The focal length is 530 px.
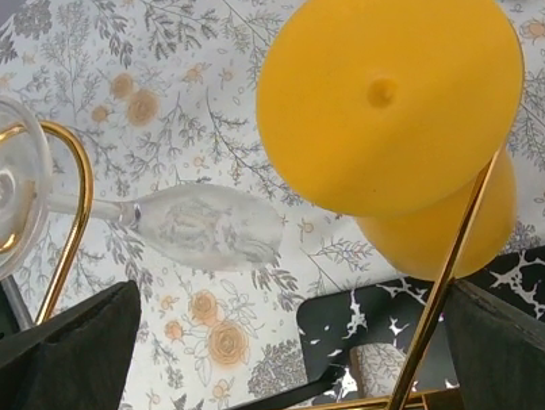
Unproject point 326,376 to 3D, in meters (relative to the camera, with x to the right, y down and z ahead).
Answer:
(0.044, 0.138, 0.419)

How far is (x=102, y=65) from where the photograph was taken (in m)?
0.600

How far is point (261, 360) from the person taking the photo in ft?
1.501

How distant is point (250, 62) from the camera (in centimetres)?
52.2

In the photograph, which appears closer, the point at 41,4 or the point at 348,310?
the point at 348,310

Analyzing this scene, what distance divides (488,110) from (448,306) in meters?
0.054

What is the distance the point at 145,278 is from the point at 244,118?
0.599 feet

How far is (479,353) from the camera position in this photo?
118mm

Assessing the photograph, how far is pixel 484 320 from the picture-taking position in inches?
4.51

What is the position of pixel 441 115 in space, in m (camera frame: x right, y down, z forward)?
(0.045, -0.024, 0.140)

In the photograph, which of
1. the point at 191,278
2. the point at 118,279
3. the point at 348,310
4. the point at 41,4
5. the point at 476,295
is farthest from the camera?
the point at 41,4

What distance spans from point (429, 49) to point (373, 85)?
18 millimetres

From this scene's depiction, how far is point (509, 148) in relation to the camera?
41.1 centimetres

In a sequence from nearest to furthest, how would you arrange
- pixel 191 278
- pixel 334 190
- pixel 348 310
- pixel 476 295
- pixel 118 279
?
1. pixel 476 295
2. pixel 334 190
3. pixel 348 310
4. pixel 191 278
5. pixel 118 279

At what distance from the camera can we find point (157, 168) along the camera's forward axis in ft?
1.776

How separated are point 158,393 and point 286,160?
39.8cm

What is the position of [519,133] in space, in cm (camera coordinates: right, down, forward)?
(19.5, -5.6, 41.0)

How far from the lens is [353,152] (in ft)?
0.489

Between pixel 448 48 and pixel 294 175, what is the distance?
5.5 cm

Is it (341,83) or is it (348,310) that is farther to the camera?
(348,310)

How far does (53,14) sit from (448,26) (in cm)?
61.7

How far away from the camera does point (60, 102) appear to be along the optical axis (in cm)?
61.4

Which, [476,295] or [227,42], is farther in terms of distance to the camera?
[227,42]
